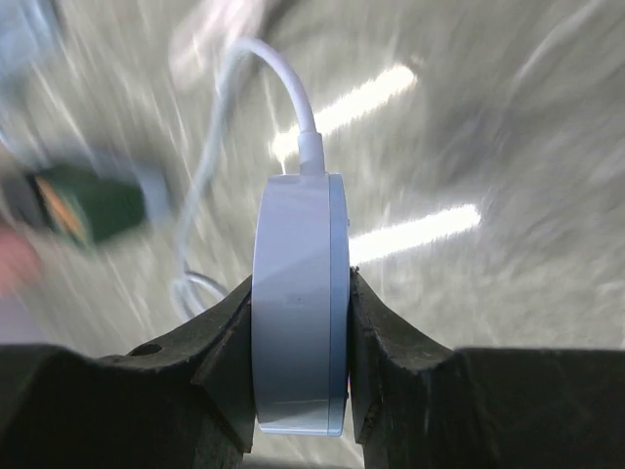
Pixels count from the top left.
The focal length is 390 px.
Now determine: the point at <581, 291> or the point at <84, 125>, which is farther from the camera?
Of the point at <581, 291> and the point at <84, 125>, the one sitting further away is the point at <84, 125>.

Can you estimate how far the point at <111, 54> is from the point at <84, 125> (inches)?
The point at <84, 125> and the point at <111, 54> are 3.8 inches apart.

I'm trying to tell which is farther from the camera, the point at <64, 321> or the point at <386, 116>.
Depth comparison of the point at <64, 321> and the point at <386, 116>: the farther is the point at <64, 321>.

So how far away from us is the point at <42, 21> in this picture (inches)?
The z-distance from the camera to the point at <42, 21> is 13.6 inches.

